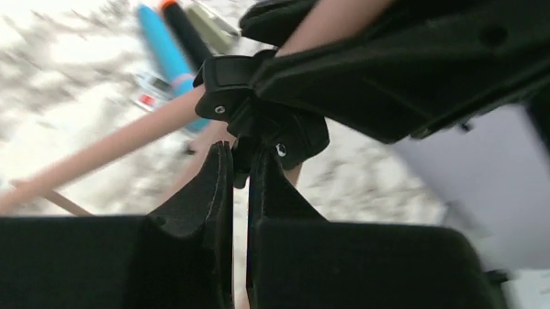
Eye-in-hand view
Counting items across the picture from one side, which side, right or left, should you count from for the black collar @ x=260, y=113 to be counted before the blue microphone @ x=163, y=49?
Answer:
right
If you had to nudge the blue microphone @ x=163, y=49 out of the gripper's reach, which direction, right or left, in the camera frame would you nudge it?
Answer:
left
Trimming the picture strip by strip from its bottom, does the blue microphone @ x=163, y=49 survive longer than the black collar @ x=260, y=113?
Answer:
yes
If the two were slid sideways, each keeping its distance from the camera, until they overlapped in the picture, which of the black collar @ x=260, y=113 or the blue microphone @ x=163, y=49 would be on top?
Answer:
the black collar
